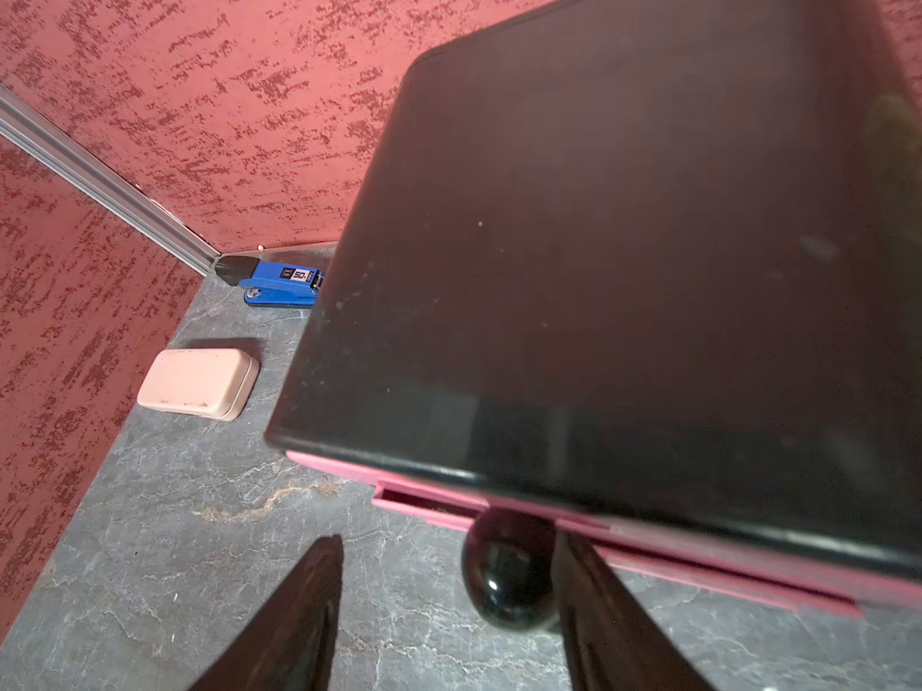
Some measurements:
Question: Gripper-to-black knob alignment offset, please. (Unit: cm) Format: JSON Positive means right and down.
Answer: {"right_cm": 1.5, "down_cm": -0.6}

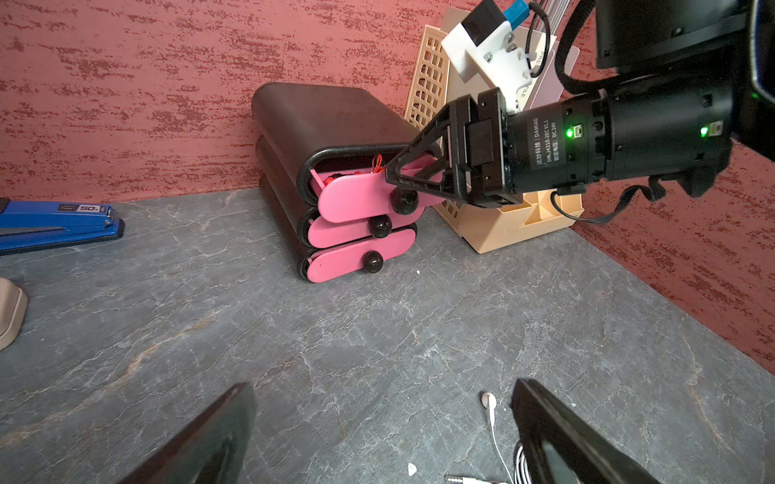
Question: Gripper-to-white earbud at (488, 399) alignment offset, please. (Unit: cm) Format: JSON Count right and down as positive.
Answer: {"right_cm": 11.7, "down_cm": 20.1}

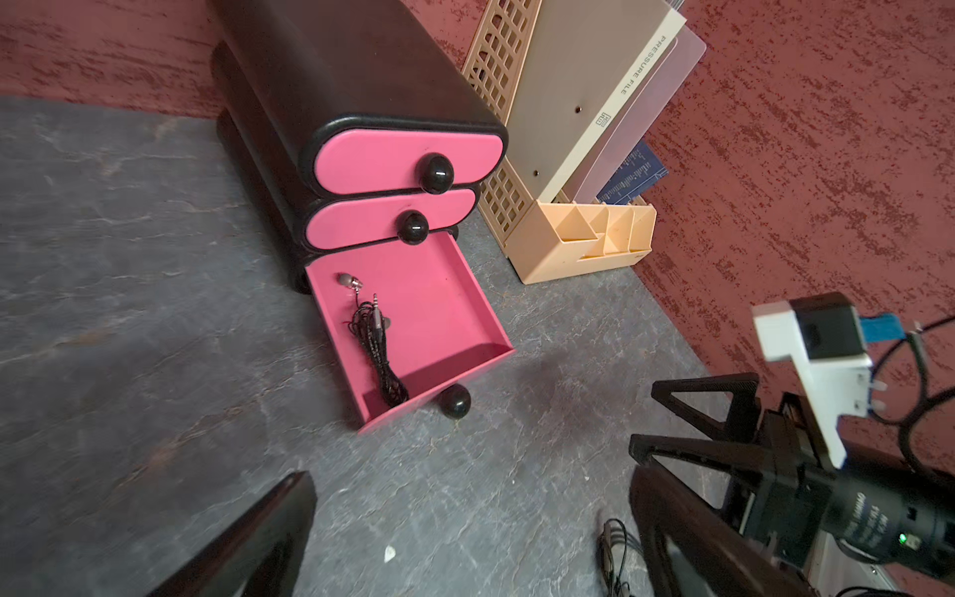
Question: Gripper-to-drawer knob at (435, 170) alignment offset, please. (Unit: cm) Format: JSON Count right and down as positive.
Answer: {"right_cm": -2.9, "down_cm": -5.1}

